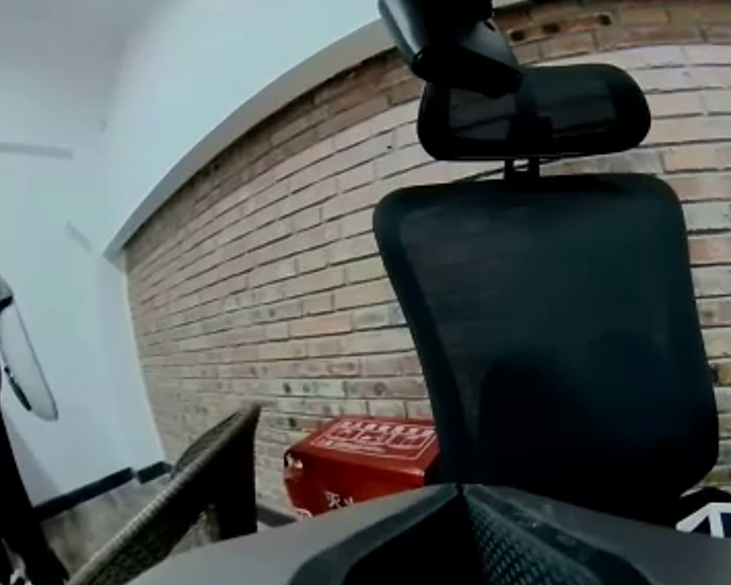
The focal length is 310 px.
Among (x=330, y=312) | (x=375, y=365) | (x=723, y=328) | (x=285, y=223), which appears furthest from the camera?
(x=285, y=223)

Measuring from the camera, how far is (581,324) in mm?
350

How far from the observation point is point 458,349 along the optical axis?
0.382 metres

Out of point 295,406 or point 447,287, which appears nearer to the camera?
point 447,287

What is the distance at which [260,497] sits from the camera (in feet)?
3.690

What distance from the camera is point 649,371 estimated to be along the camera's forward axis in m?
0.300

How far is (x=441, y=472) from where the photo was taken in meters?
0.332

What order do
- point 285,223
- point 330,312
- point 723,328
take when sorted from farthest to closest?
point 285,223, point 330,312, point 723,328

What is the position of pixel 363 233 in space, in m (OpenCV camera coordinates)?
(-0.007, -0.140, 0.757)

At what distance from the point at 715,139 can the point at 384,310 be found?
0.777 meters

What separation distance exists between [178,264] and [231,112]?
750mm

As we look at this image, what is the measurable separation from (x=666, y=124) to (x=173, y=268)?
1.714m

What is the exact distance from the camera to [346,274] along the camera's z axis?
2.578ft

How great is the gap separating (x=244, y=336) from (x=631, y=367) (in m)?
1.069

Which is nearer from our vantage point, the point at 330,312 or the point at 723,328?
the point at 723,328

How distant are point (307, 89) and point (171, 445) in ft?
6.260

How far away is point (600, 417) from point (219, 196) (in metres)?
1.279

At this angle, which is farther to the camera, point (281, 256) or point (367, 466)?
point (281, 256)

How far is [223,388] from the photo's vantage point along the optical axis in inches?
46.05

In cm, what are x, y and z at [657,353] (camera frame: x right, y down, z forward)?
(40.1, 7.5, 30.3)

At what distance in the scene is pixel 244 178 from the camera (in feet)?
3.410

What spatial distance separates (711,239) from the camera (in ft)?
1.084

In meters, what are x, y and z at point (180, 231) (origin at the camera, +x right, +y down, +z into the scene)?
(-0.804, -0.270, 1.327)
